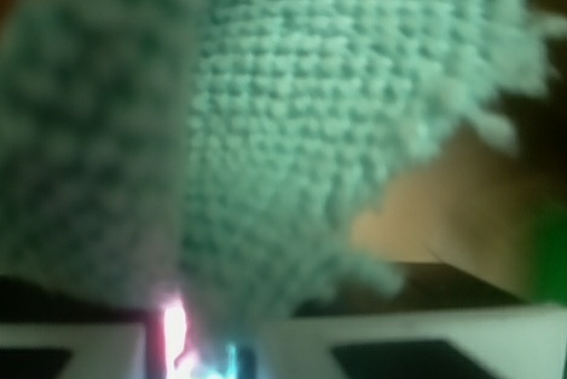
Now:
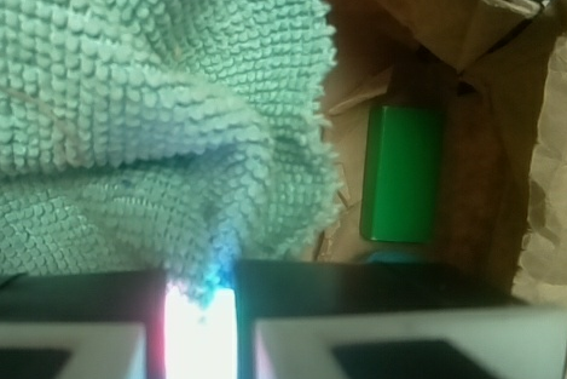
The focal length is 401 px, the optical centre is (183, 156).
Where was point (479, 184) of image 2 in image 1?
out of view
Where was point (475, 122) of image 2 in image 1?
out of view
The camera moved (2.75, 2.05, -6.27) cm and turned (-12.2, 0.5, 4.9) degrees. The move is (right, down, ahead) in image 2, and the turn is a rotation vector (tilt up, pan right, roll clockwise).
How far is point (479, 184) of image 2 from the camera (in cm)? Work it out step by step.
Same point in image 1: out of view, so can't triangulate
Depth by eye ≈ 17.8 cm
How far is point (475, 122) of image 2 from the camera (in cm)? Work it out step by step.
Same point in image 1: out of view, so can't triangulate
Depth by eye ≈ 17.6 cm
